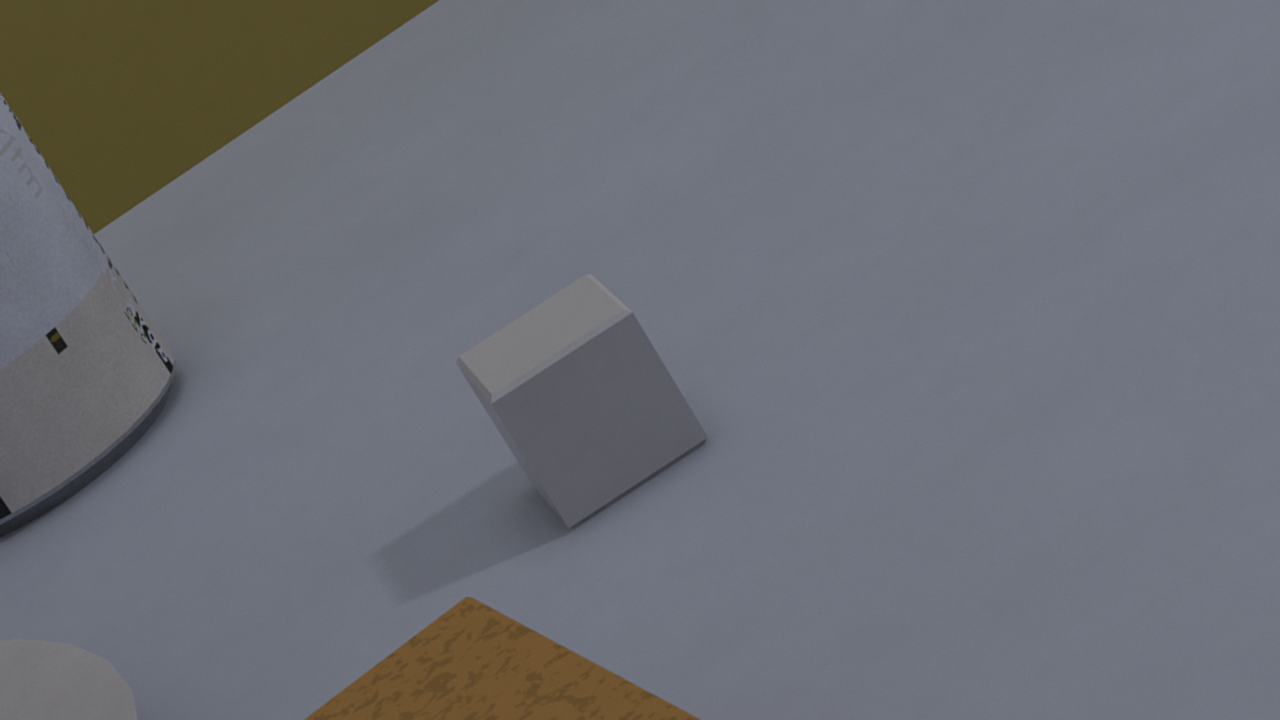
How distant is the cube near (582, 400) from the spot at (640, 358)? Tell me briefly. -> The distance is about 1.2 centimetres.
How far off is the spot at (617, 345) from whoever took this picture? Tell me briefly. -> Close to 62.7 centimetres.
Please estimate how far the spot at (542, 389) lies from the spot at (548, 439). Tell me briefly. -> About 0.9 centimetres.
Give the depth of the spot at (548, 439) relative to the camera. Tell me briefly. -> Roughly 62.8 centimetres.
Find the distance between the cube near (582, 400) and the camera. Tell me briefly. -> Somewhere near 62.8 centimetres.
